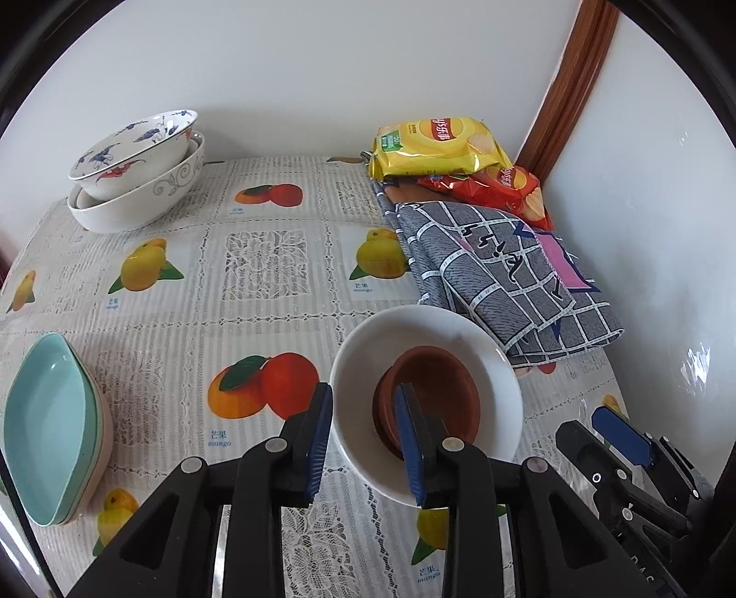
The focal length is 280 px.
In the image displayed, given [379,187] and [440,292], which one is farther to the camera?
[379,187]

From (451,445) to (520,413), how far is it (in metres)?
0.10

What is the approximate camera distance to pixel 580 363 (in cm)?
26.1

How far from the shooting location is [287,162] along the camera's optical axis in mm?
362

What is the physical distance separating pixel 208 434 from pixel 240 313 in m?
0.10

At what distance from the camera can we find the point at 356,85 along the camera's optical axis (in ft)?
1.02

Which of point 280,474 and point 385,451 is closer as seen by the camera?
point 280,474

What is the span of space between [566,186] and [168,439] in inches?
27.19

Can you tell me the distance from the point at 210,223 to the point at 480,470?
31.5 cm

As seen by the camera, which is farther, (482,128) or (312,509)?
(482,128)

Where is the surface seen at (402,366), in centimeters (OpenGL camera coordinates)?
(2.2, -2.6, -15.5)

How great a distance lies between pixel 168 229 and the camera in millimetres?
247

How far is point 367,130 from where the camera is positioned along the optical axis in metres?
0.38

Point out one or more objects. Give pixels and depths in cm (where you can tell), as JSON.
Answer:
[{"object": "painted bowl", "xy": [134, 147]}, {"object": "fruit-print tablecloth", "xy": [258, 322], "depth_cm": 21.6}, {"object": "larger white bowl", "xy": [138, 202], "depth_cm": 19.7}, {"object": "brown clay saucer", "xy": [437, 382], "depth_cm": 16.4}, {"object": "folded grey checked cloth", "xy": [497, 267], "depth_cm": 26.6}]

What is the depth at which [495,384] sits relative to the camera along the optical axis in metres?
0.17

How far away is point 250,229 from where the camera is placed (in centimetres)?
26.7

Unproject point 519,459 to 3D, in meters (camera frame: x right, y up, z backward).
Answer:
(0.131, -0.117, -0.191)

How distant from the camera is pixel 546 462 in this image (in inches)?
2.46
